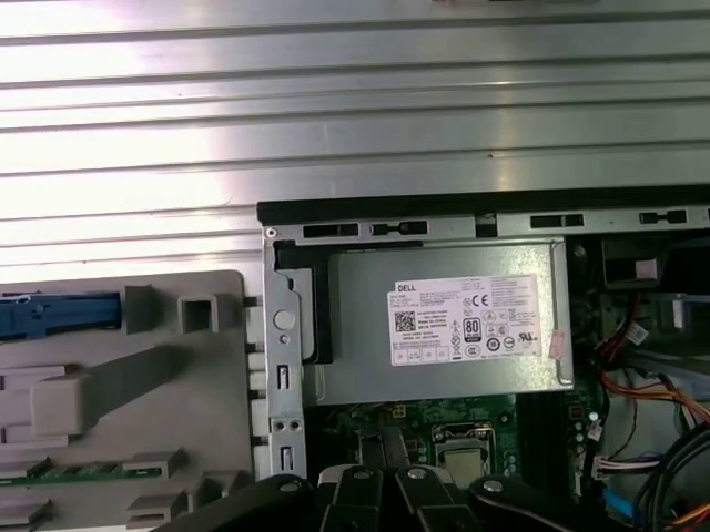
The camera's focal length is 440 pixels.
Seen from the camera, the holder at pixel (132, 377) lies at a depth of 0.301 m.
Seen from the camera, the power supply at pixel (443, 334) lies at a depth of 0.222 m.
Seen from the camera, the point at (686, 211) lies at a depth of 0.217 m.
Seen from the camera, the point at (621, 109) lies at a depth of 0.391 m.
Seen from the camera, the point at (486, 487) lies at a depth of 0.105 m.
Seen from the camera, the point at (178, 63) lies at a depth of 0.382 m.
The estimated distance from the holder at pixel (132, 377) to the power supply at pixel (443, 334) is 0.217 m.
